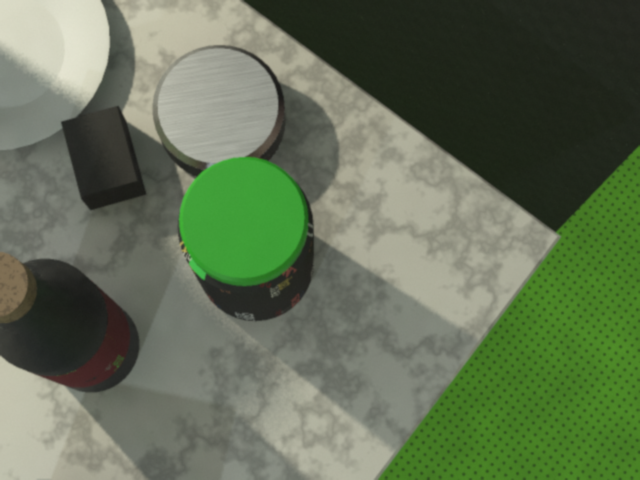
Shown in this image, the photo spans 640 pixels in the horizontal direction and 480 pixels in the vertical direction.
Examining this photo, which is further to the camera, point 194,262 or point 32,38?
point 32,38

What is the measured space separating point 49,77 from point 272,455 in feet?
0.96

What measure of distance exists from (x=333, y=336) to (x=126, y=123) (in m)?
0.20

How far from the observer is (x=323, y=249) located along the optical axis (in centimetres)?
74.7

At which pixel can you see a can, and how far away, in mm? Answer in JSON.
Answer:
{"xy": [218, 108], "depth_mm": 730}

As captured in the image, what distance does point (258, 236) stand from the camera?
610 mm

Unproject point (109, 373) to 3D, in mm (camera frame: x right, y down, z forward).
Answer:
(-125, 80, 681)

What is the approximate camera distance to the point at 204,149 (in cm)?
72.4

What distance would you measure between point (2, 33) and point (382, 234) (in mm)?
290

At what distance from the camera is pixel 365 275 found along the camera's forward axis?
744 mm

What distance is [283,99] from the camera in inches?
28.95

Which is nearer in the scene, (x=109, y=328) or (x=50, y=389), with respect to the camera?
(x=109, y=328)

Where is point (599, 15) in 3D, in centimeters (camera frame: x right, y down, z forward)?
(18.4, -14.8, 75.3)

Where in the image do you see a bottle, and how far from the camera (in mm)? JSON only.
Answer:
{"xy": [63, 326], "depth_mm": 569}

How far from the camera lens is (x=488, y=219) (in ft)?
2.47

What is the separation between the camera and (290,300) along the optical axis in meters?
0.70

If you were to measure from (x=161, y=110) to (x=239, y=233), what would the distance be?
0.15 meters

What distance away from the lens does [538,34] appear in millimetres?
834

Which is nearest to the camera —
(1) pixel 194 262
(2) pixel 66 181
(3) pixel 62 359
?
(3) pixel 62 359
